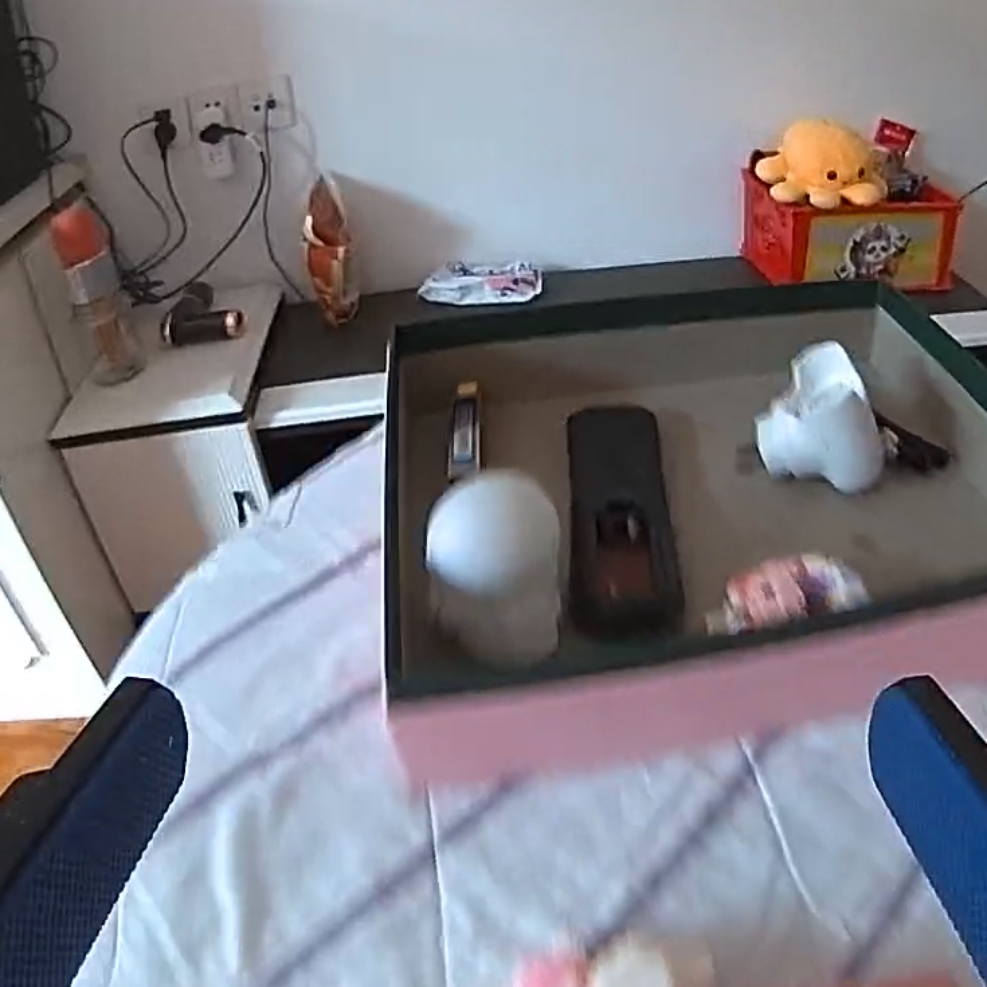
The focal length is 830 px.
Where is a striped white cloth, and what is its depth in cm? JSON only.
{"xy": [300, 852], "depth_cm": 23.9}
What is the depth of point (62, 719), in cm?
112.9
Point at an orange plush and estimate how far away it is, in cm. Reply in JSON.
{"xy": [823, 167], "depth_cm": 114.5}
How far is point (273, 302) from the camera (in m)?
1.28
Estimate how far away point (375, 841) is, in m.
0.24
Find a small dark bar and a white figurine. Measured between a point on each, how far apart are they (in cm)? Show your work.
Small dark bar: pixel (463, 422), depth ≈ 40.8 cm
White figurine: pixel (823, 422), depth ≈ 34.5 cm
Offset in the image plane ≈ 16.0 cm
Depth offset = 40.8 − 34.5 = 6.3 cm
Straight-line distance = √(offset in the image plane² + depth offset²) = √(16.0² + 6.3²) = 17.2 cm
